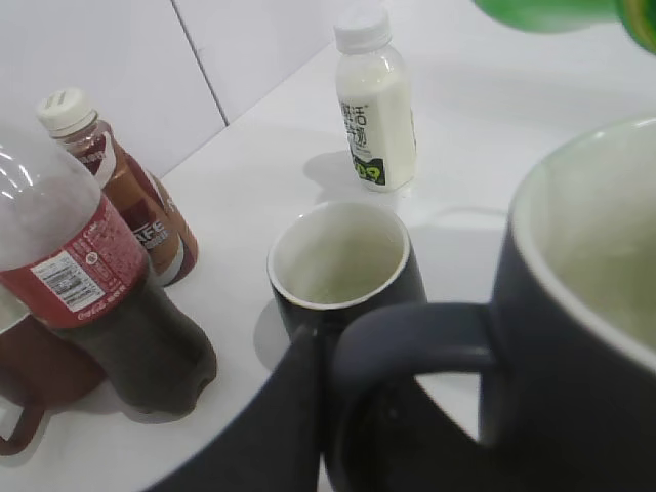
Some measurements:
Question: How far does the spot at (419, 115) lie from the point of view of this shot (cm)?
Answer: 49.7 cm

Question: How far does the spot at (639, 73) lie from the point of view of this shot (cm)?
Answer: 46.9 cm

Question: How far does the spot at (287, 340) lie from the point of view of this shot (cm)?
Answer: 34.3 cm

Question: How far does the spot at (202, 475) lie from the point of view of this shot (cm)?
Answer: 6.3 cm

